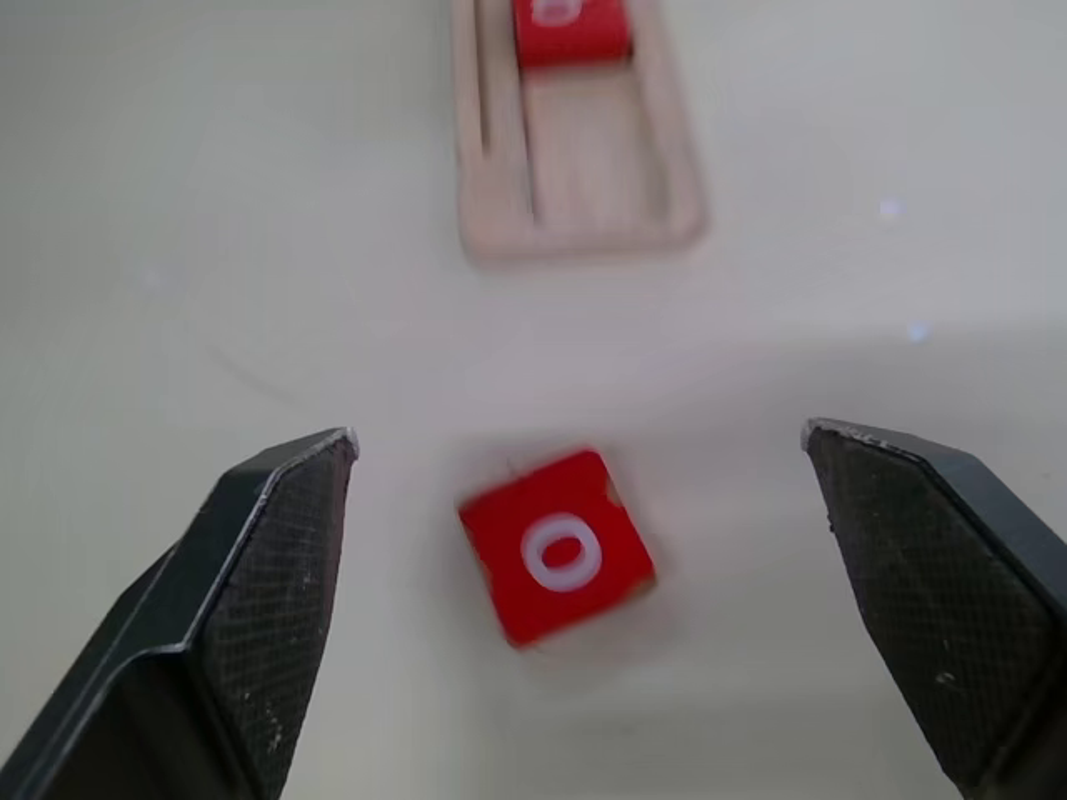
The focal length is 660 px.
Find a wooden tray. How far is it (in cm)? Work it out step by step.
Location: (579, 165)
Endpoints: (459, 129), (686, 122)
Size in pixels = √((686 − 459)² + (129 − 122)²) = 227 px
Real size ≈ 6.0 cm
Depth = focal length × real size / size in pixels = 660 × 6.0 / 227 = 17.4 cm
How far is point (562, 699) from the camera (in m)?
0.116
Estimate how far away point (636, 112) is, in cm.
17.5
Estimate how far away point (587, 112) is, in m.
0.176
